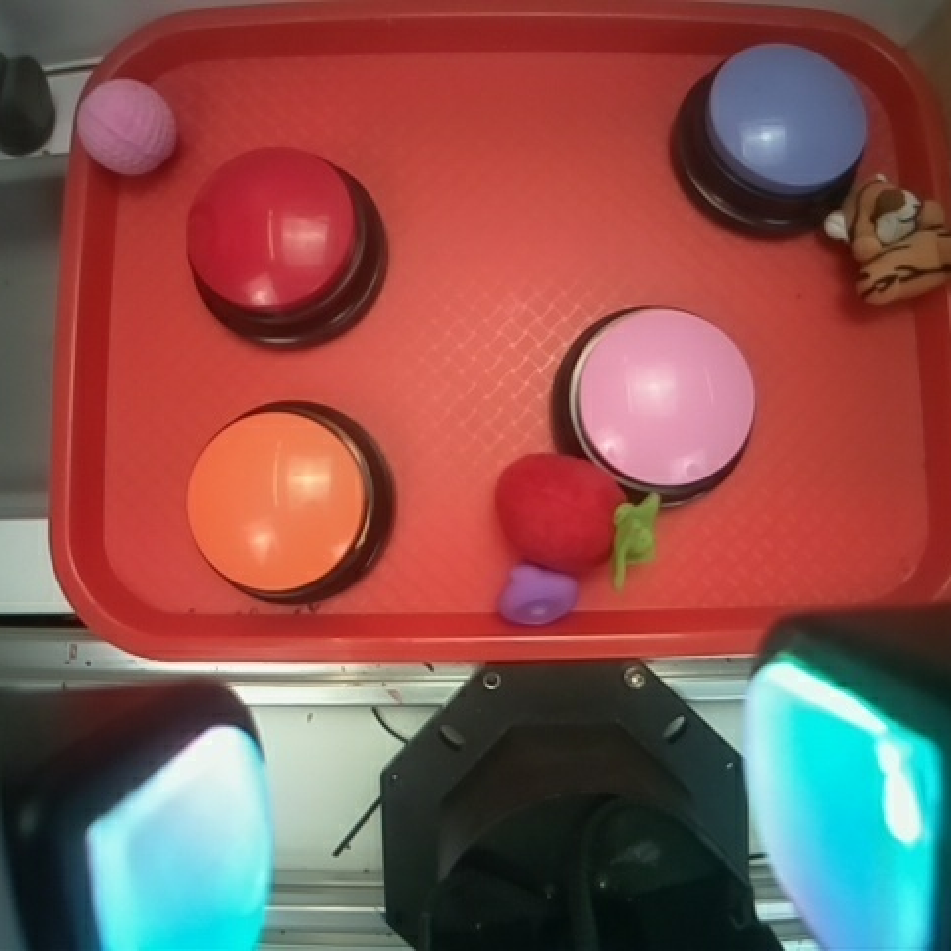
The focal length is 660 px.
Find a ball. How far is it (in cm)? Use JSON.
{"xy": [125, 127], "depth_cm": 26.2}
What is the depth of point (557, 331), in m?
0.294
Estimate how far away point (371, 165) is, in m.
0.298
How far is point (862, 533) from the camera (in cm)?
28.9
